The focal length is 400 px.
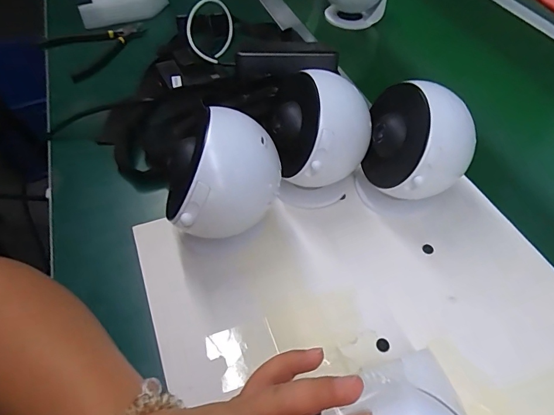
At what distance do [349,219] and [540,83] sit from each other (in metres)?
1.349

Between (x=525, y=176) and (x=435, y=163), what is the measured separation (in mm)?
1152

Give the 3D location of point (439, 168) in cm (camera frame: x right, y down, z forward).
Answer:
(13.9, -3.4, 33.5)

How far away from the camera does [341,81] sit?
0.355 metres

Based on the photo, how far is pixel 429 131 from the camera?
322 mm

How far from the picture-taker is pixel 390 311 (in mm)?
339

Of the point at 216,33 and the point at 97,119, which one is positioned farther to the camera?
the point at 216,33

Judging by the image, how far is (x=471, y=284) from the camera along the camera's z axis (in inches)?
13.75

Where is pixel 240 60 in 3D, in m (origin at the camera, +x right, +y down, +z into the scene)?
(-0.043, -0.179, 0.483)

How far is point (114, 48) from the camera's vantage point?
0.590 m

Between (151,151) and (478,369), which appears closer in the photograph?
(478,369)

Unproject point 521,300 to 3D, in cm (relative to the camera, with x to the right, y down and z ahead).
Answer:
(20.8, 7.9, 33.5)

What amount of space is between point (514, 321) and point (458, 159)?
5.61 inches

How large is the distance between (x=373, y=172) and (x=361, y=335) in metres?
0.144

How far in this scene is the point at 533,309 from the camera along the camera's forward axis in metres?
0.330

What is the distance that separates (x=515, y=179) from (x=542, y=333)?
1162 mm

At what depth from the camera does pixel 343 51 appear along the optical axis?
1404 mm

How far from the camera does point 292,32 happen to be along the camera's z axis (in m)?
0.551

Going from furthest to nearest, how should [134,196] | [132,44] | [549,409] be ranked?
1. [132,44]
2. [134,196]
3. [549,409]

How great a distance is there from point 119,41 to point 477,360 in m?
0.605

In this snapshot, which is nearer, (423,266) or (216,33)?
(423,266)

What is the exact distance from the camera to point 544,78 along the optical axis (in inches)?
52.07

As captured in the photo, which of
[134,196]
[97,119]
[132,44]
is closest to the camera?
[134,196]
